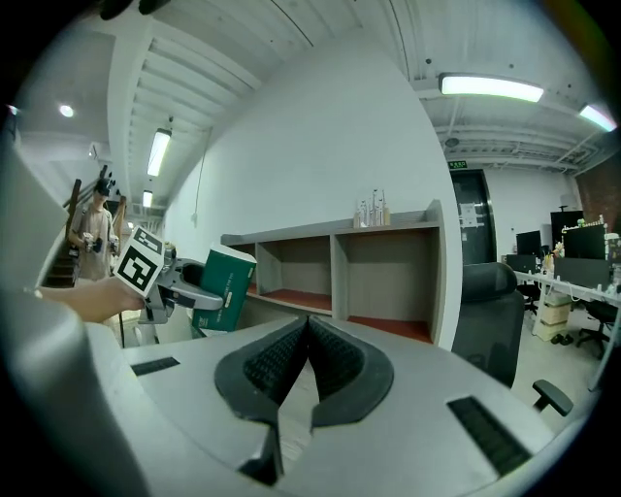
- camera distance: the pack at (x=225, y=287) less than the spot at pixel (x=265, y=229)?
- Yes
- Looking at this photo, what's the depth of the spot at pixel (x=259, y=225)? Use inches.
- 30.0 in
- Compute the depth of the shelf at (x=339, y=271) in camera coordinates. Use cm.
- 40.3 cm
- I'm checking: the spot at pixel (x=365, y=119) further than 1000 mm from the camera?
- No
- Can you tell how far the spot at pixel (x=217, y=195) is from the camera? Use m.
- 1.087 m
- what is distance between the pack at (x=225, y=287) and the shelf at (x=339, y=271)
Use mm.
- 286 mm
